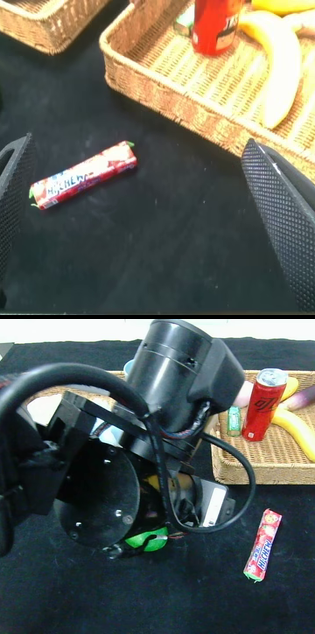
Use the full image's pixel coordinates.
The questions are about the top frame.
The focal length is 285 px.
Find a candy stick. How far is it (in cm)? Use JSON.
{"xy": [83, 175], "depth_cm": 33.1}
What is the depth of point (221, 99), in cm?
37.0
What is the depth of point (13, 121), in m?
0.393
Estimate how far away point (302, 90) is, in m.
0.372
